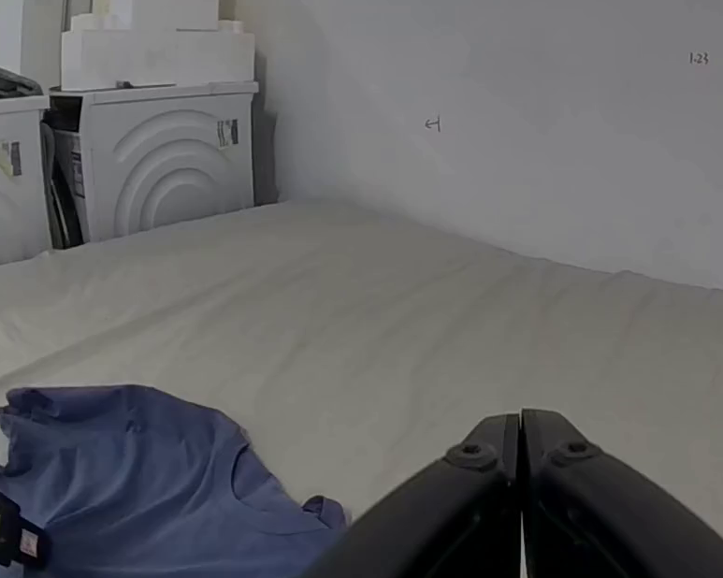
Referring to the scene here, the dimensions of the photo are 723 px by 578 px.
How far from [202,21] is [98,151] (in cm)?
48.9

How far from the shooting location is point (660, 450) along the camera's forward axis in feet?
1.62

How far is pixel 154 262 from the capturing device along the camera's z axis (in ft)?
3.51

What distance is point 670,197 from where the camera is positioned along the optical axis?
0.95 meters

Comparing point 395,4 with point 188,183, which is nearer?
point 395,4

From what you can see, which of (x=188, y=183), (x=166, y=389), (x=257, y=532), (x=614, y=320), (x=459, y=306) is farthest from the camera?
(x=188, y=183)

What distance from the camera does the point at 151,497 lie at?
19.60 inches

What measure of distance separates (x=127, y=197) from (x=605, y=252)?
3.918 feet

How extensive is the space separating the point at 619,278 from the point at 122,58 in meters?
1.31

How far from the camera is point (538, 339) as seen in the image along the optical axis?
29.94 inches

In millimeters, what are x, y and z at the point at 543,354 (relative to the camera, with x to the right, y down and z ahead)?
(249, 97, 713)

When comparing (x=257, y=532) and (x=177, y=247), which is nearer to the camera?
(x=257, y=532)

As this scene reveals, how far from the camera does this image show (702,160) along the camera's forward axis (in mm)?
882

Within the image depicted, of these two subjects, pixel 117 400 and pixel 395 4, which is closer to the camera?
pixel 117 400

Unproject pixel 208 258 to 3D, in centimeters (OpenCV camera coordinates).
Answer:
(-32.1, -5.3, 110.1)

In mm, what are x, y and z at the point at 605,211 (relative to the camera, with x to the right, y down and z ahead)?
(526, -161, 1058)

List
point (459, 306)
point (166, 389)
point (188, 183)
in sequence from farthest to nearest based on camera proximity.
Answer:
1. point (188, 183)
2. point (459, 306)
3. point (166, 389)

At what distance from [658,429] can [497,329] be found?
312 millimetres

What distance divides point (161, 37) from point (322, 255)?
788 millimetres

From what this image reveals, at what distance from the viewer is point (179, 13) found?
133.2 cm

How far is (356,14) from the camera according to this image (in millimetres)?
1359

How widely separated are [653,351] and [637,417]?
17.7cm

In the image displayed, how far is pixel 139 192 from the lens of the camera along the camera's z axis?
135.7cm
